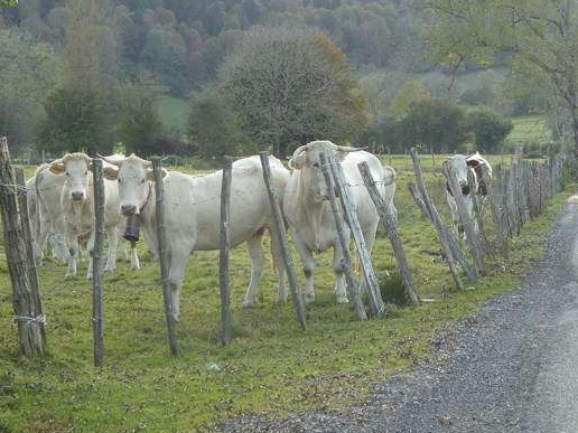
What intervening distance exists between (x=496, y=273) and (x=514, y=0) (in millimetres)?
34032

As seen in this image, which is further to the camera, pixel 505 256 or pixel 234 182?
pixel 505 256

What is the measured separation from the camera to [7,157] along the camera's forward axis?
995 cm

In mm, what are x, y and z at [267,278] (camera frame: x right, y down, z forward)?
(-356, 1025, 16054)

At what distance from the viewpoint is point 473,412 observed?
7.57 m

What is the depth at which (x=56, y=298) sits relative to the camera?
46.3 feet

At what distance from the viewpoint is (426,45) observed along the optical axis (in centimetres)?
5038

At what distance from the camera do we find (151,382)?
928cm

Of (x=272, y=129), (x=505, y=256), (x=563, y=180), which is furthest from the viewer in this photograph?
(x=272, y=129)

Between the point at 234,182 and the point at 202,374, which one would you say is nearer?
the point at 202,374

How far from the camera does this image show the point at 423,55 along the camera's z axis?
166ft

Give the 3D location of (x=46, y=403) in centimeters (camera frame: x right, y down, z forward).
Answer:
(-209, 162, 849)

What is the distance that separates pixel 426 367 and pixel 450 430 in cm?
209

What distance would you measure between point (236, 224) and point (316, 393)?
209 inches

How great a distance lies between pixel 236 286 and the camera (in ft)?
50.0

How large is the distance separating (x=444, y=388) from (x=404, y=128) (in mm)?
61921

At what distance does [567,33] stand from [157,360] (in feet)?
131

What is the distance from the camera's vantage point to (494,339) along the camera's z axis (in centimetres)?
1033

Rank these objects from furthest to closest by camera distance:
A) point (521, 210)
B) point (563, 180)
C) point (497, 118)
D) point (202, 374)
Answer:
point (497, 118) > point (563, 180) > point (521, 210) > point (202, 374)

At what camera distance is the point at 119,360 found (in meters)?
10.4

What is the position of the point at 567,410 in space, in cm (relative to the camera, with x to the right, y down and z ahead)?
(218, 152, 739)

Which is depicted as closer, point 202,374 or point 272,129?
point 202,374

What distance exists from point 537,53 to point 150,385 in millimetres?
40240
